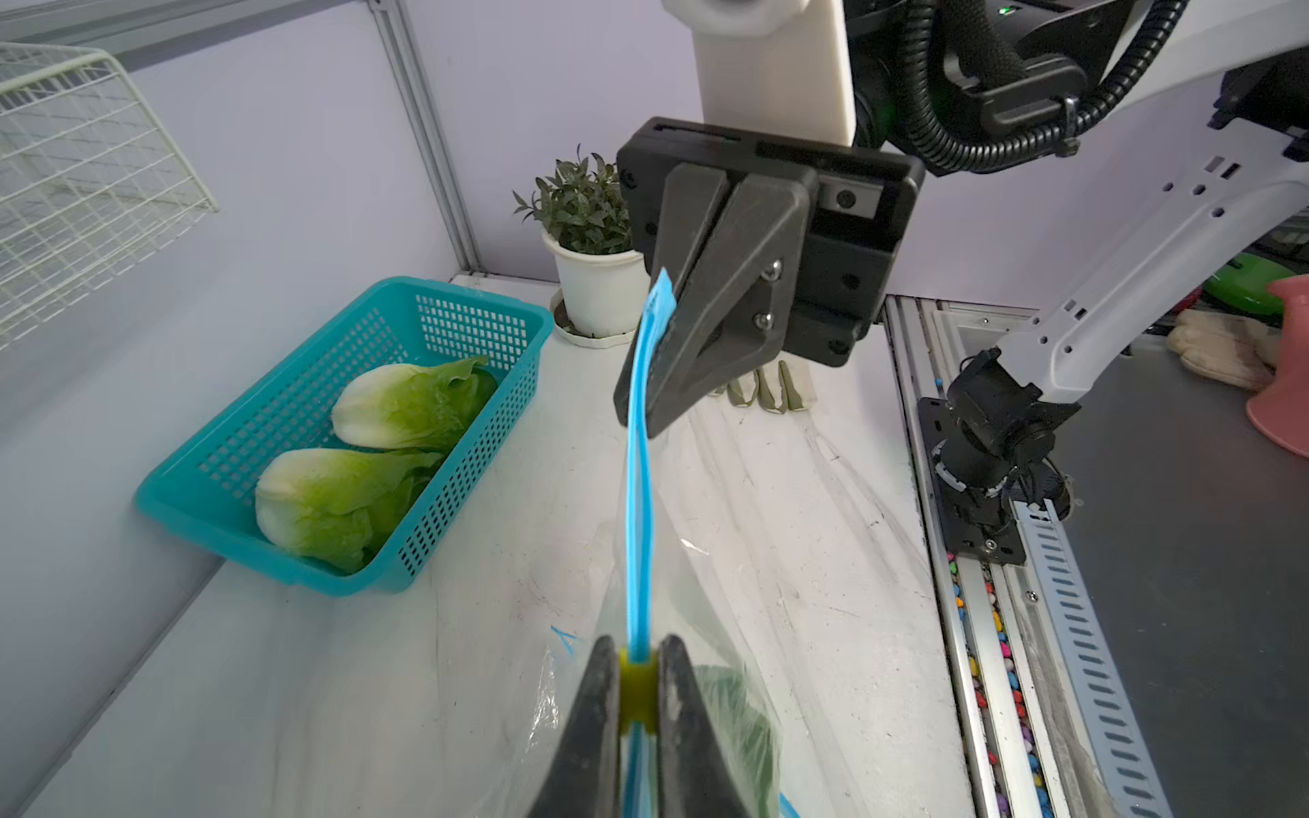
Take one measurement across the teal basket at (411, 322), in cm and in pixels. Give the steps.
Actual size ≈ 36.2 cm
Edges: (254, 569), (438, 283)
Size in pixels = √((438 − 254)² + (569 − 283)²) = 340 px
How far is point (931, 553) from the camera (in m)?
0.482
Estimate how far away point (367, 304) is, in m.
0.590
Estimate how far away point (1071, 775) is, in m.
0.354
